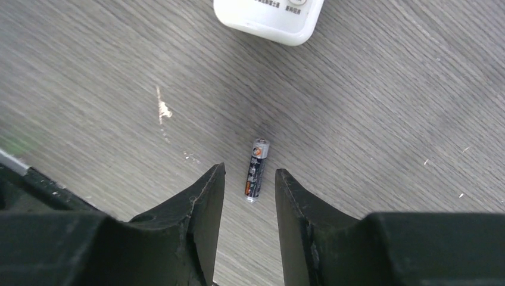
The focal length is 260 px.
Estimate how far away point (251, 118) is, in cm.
15.9
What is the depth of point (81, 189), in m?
0.190
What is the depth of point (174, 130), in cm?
16.6
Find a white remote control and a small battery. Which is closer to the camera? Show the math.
White remote control: at (279, 20), depth ≈ 11.9 cm
Small battery: at (262, 144), depth ≈ 15.8 cm
Compare the depths: 11.9 < 15.8
Closer: white remote control
